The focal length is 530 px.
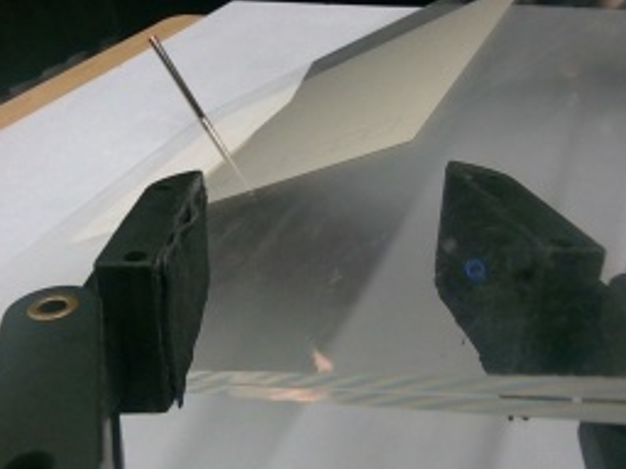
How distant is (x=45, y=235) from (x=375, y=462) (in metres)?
0.225

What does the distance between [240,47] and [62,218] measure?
0.278 metres

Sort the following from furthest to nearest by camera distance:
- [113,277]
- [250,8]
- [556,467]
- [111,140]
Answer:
[250,8], [111,140], [556,467], [113,277]

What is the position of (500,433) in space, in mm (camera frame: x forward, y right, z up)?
(183, 64, -68)

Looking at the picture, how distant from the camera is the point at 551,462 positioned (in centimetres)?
17.4

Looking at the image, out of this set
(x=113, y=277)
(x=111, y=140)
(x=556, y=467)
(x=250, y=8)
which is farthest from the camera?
(x=250, y=8)

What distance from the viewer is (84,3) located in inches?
98.02

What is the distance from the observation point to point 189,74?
1.561ft

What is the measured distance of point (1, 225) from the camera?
12.26 inches

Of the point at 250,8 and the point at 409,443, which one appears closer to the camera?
the point at 409,443

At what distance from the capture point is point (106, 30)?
2.646 metres

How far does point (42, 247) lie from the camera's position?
11.34 inches

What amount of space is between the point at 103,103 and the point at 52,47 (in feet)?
7.670

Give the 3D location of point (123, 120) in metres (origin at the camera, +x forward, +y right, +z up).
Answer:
(0.413, -0.149, 0.089)

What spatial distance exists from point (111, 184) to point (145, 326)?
0.890ft

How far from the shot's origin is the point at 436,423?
0.617 ft

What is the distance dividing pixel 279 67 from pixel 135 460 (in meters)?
0.363

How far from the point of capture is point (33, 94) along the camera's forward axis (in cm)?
53.0

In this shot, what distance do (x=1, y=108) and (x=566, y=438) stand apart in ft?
1.811

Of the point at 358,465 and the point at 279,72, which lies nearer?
the point at 358,465

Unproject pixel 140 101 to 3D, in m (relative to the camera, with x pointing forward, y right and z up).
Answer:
(0.438, -0.144, 0.111)

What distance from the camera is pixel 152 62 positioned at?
0.510 m

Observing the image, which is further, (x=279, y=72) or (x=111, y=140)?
(x=279, y=72)
